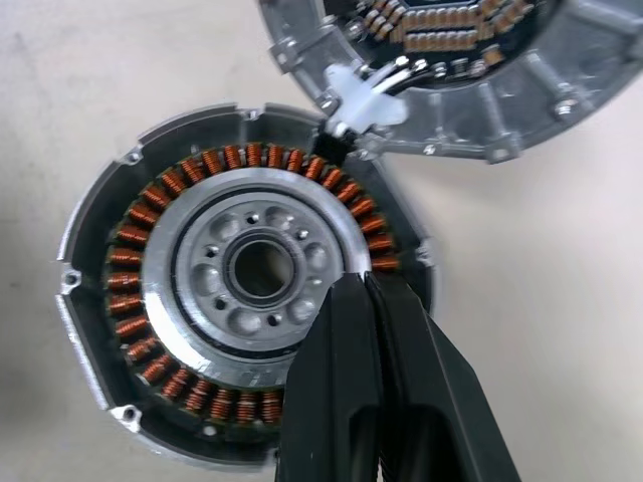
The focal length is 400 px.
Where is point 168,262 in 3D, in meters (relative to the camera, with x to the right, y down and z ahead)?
(-0.038, 0.005, 0.101)

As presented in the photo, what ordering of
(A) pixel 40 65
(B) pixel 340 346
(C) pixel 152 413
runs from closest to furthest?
(B) pixel 340 346, (C) pixel 152 413, (A) pixel 40 65

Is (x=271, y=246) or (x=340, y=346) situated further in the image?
(x=271, y=246)

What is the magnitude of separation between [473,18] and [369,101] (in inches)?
1.17

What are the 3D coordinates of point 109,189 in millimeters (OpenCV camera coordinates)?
(-52, -14, 100)

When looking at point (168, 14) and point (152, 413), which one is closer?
point (152, 413)

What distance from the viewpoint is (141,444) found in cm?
10.9

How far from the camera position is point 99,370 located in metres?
0.09

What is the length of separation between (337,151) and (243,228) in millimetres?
37

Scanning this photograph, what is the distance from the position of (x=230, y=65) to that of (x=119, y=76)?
0.04m

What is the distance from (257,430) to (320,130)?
82mm

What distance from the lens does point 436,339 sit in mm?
69

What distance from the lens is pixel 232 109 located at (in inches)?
4.34

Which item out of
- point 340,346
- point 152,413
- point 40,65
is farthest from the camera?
point 40,65

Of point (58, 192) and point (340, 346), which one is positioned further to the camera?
point (58, 192)

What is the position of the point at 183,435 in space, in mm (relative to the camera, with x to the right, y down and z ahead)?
(-30, 44, 91)

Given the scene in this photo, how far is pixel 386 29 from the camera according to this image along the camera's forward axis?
0.10 m

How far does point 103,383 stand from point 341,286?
0.06 meters

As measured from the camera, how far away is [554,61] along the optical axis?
0.08 meters

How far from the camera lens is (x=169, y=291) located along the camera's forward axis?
0.325 ft

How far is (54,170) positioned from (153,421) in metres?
0.09

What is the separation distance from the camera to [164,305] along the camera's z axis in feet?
0.32

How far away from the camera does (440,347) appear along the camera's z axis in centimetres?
6.7
